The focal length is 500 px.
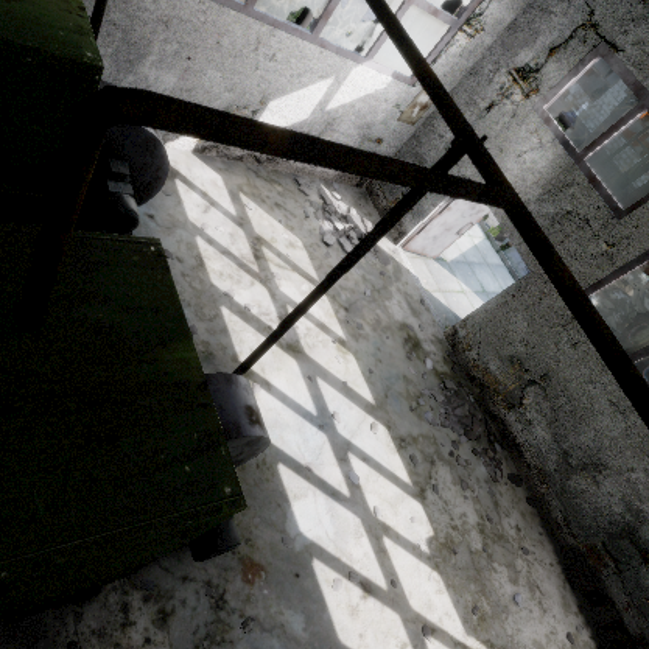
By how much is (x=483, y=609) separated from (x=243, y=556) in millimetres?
4089

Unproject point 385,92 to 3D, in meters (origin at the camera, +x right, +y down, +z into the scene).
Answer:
(1.13, -4.54, 10.26)

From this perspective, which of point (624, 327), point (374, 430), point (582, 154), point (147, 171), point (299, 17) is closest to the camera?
point (147, 171)

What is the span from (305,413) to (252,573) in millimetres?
2516

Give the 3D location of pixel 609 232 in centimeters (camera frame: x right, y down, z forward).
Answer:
(465, -149, 889)

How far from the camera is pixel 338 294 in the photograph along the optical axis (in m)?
9.71

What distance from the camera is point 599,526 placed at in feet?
29.4

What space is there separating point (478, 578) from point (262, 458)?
4.06 meters

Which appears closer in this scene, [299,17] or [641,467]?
[641,467]

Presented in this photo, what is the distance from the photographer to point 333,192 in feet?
38.2

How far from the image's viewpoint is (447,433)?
9370 mm

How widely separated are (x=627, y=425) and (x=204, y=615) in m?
7.34

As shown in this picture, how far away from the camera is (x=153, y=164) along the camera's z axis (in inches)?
255

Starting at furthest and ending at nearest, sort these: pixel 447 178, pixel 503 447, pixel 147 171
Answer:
pixel 503 447, pixel 147 171, pixel 447 178

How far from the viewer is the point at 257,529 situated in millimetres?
6053

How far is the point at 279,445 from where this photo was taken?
22.8 feet

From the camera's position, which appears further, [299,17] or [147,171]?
[299,17]

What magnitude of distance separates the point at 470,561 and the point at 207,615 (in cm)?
456

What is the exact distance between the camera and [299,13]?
1643 centimetres

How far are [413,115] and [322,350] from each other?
5.86 meters

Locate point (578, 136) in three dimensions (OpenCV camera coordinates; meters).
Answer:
(12.88, -9.63, 27.78)

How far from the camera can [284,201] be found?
34.0ft
